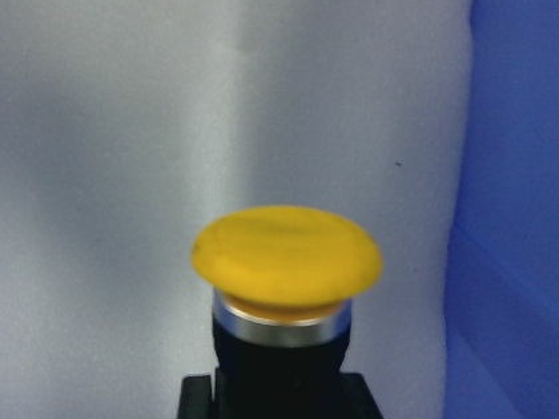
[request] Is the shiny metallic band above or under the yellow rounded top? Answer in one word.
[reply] under
[request] Is the spot at (x=288, y=269) more than 0.054 m from where the picture was taken? True or false?
[reply] true
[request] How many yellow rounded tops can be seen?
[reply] just one
[request] The point at (x=365, y=278) or the point at (x=202, y=287): which one is nearer the camera?
[reply] Pretty sure it's the point at (x=365, y=278).
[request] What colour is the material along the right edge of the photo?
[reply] blue
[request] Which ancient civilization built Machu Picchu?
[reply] the Inca
